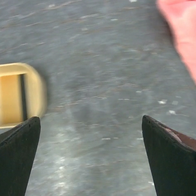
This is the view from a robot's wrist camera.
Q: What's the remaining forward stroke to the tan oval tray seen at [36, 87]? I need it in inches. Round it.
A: About 5 in
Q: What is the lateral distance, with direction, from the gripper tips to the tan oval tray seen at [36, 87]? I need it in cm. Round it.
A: Left: 10 cm
